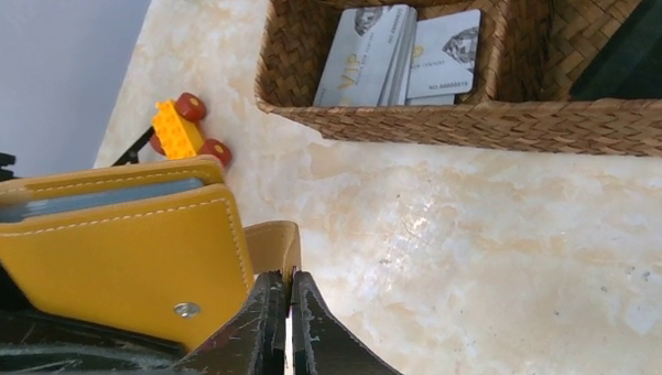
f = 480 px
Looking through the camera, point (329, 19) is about 36.2 cm away.
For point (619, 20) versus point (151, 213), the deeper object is point (619, 20).
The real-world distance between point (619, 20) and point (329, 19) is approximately 18.6 cm.
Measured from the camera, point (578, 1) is 27.7 cm away.
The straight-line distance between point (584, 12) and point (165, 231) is 25.7 cm.
